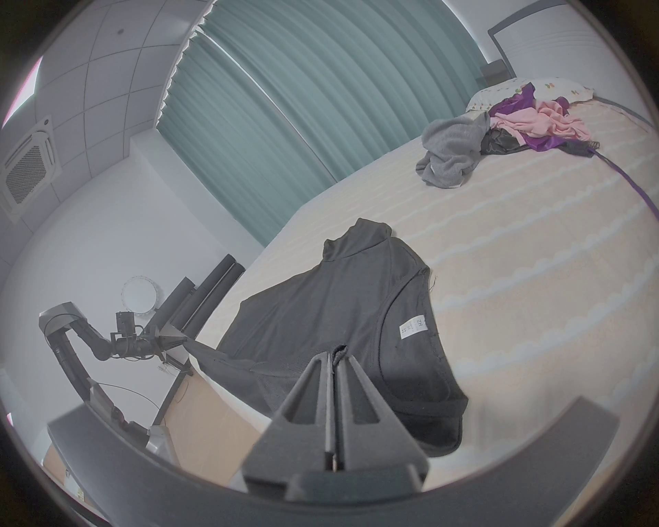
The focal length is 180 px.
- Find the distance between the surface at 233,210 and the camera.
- Around 2.42m.
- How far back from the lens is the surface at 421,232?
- About 0.29m.
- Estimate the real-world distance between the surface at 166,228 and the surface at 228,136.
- It comes to 1.37m.
